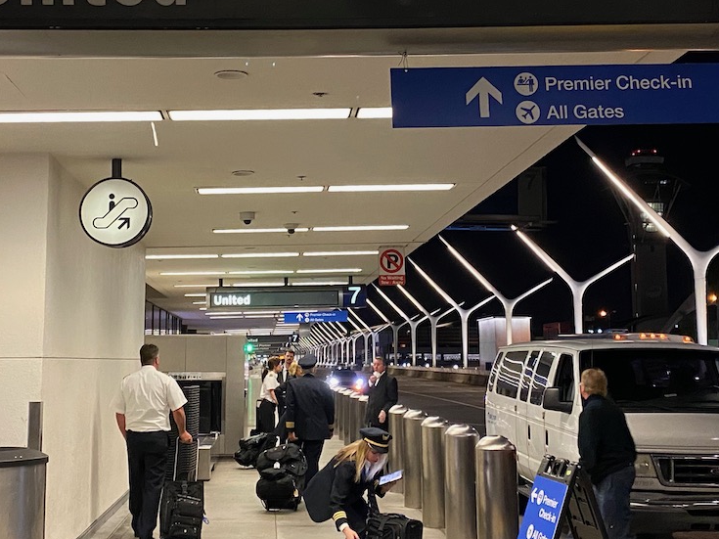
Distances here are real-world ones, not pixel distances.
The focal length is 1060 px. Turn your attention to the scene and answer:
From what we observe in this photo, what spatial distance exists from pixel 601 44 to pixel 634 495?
6721mm

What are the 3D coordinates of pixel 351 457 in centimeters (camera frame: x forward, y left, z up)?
(817, 7, -143)

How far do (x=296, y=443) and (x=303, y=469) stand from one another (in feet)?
1.24

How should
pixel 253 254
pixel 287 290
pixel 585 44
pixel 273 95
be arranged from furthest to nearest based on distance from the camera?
pixel 287 290
pixel 253 254
pixel 273 95
pixel 585 44

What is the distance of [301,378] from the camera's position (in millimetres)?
13330

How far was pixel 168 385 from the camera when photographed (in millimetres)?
10891

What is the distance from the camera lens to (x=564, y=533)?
36.3 ft

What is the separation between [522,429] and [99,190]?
608 centimetres

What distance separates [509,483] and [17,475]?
412 centimetres

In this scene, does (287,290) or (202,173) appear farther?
(287,290)

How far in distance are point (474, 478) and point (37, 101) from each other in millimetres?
5785

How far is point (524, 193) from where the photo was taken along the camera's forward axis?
52.9m

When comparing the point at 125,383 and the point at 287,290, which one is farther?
the point at 287,290

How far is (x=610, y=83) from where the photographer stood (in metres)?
5.50

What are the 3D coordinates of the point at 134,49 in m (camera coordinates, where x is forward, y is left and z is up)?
(3.66, 0.79, 0.77)

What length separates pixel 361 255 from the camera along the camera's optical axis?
22.3 metres

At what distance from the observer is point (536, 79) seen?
18.0 feet

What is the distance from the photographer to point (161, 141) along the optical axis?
9.11 meters

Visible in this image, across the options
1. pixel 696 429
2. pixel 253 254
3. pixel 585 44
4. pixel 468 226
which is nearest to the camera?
pixel 585 44

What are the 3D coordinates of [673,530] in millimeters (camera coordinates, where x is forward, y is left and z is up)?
(9600, -2768, -2304)

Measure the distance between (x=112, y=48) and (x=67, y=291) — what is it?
694 centimetres

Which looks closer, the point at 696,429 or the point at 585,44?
the point at 585,44

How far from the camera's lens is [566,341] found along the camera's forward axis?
41.6 ft
